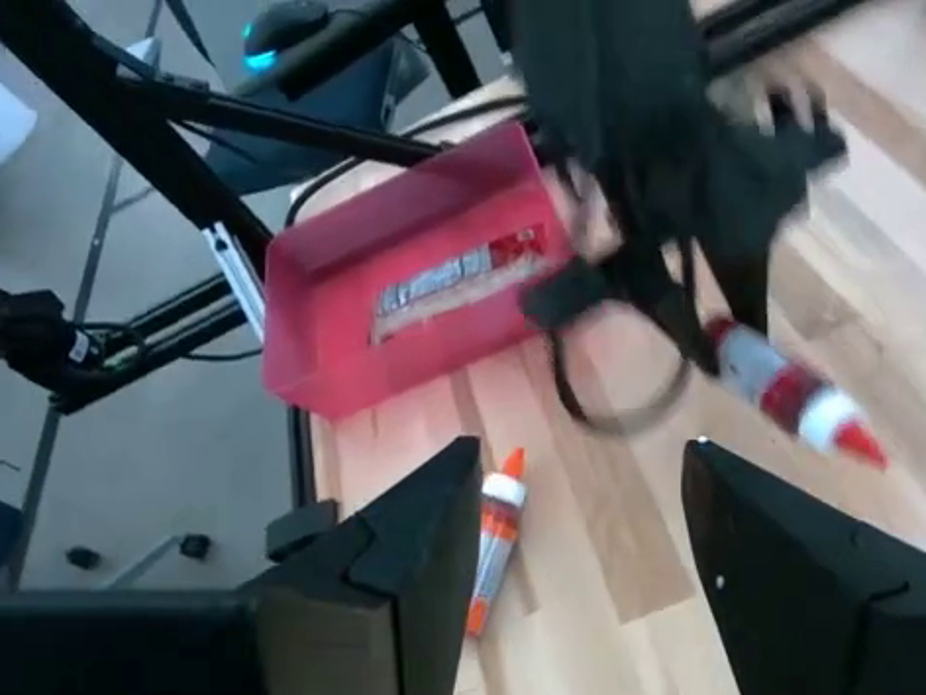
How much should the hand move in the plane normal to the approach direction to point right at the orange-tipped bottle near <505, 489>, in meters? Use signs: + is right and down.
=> (-0.024, 0.164)
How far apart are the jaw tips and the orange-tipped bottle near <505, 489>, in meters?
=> 0.300
